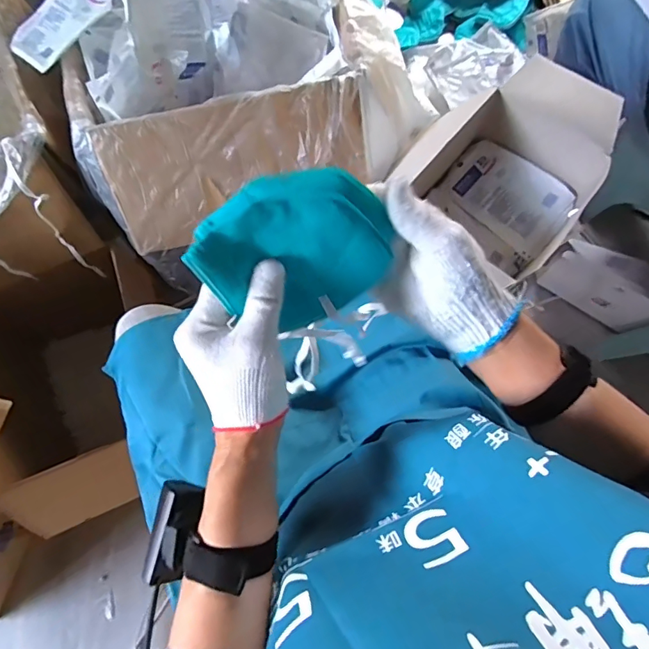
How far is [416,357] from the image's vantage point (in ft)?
1.829

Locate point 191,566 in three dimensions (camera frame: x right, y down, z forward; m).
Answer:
(-0.089, 0.161, 0.305)

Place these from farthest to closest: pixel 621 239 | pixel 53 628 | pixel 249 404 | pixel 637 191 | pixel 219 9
pixel 621 239
pixel 637 191
pixel 53 628
pixel 219 9
pixel 249 404

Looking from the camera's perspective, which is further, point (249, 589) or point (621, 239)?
point (621, 239)

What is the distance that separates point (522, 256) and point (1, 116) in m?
0.907

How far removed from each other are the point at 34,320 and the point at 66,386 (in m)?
0.156

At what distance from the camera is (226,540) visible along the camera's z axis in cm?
30.6

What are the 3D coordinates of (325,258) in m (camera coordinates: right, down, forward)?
(0.001, -0.047, 0.323)

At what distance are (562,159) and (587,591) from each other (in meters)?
0.673

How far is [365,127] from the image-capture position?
72.2cm

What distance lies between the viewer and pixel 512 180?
2.523 feet

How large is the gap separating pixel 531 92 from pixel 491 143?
104 millimetres

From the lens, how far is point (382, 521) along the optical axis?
1.095 ft

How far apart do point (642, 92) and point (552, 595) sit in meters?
1.046

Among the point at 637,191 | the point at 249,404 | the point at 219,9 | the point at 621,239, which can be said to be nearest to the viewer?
the point at 249,404

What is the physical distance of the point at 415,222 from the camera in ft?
1.035

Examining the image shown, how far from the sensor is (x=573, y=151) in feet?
2.276

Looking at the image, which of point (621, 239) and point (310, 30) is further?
point (621, 239)

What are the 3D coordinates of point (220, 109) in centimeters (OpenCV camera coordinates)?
(-15.1, -31.3, 66.5)

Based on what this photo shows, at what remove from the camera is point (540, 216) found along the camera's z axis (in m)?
0.753

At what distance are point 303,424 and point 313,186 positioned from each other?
0.325 metres

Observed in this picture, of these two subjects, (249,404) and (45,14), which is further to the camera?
(45,14)

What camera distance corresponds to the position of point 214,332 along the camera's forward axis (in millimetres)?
314
